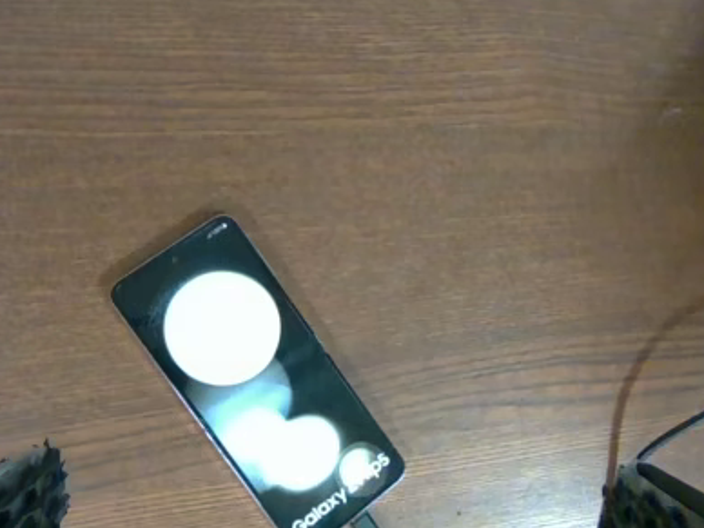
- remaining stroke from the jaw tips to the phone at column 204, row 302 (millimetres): 184
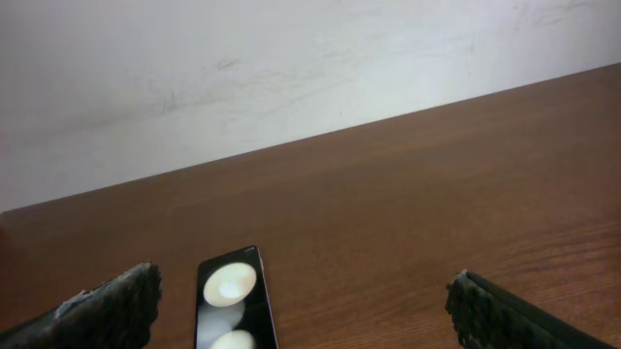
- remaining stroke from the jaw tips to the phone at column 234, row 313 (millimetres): 136
